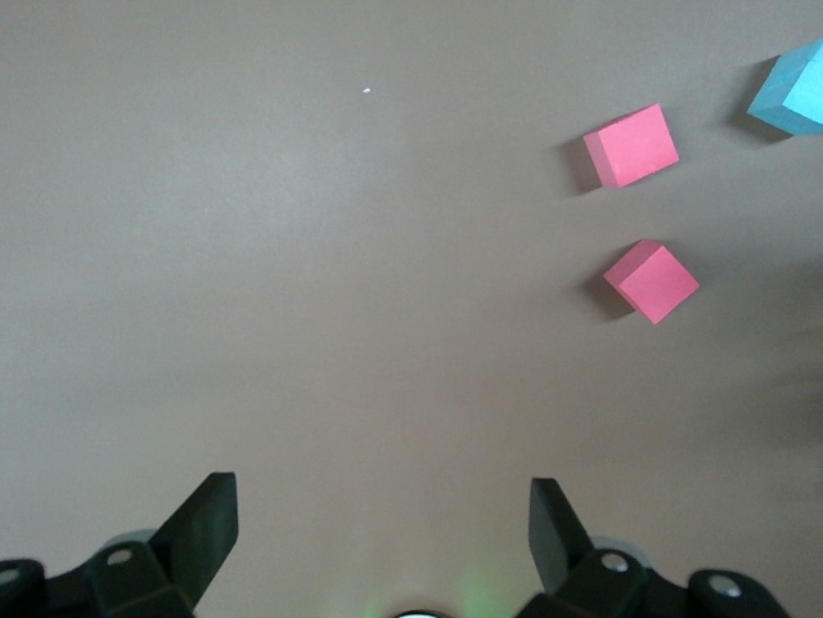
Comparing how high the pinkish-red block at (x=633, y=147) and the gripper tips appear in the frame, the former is higher.
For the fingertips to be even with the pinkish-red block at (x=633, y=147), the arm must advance 33.5 cm.
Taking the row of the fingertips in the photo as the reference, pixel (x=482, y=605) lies below it.
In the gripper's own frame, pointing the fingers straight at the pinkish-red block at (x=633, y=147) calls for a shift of 22.1 cm to the right and 19.5 cm up.
